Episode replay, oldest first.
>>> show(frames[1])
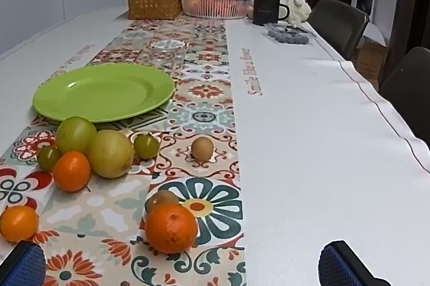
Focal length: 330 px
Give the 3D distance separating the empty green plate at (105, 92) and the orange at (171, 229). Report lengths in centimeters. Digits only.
33.2
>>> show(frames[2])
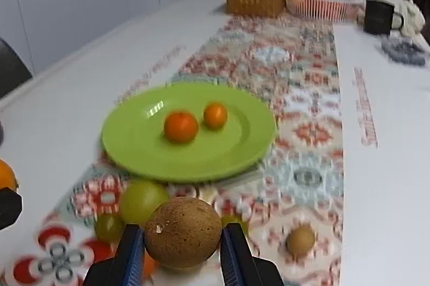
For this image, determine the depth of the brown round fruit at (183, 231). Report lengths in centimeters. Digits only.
11.1
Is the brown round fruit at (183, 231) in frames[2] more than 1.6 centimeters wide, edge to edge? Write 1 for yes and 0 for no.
1
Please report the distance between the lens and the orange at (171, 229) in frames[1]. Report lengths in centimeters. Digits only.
24.7
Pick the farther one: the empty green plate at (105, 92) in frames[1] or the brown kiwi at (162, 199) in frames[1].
empty green plate
